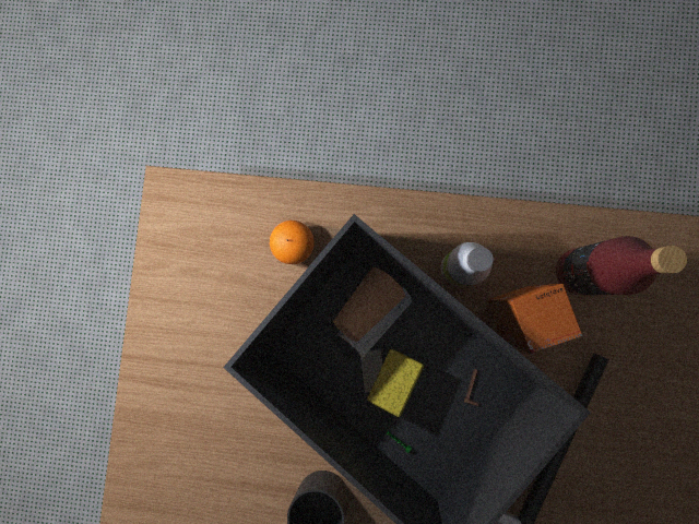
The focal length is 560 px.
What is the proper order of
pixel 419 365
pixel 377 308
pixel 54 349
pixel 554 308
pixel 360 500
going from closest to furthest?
pixel 554 308, pixel 377 308, pixel 419 365, pixel 360 500, pixel 54 349

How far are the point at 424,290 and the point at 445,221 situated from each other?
12.1cm

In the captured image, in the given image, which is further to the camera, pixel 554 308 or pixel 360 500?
pixel 360 500

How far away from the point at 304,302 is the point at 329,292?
0.066m

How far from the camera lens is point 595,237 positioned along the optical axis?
902 mm

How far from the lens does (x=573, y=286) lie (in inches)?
33.16

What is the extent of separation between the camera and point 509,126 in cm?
154.3

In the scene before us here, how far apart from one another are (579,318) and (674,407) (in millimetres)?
200

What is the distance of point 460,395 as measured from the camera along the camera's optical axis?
2.955 ft

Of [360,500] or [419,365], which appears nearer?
[419,365]

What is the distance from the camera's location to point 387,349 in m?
0.914

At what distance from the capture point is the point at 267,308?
3.076 feet

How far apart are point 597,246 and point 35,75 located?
5.444 feet

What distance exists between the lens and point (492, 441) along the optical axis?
87.7 cm

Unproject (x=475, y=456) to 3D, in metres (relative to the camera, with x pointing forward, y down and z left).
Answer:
(0.891, 0.313, -0.202)

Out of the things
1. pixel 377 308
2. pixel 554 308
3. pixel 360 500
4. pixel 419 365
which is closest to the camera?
pixel 554 308

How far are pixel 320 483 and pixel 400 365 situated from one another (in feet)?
0.714

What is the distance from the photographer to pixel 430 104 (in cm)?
156.4

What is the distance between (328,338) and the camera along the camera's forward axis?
0.923 meters

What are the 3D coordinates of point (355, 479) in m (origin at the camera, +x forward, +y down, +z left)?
(0.693, 0.272, -0.007)

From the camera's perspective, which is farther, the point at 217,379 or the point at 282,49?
the point at 282,49

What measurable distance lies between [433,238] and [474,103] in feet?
2.560

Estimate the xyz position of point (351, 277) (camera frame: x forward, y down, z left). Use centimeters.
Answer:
(92.6, 2.6, -0.3)
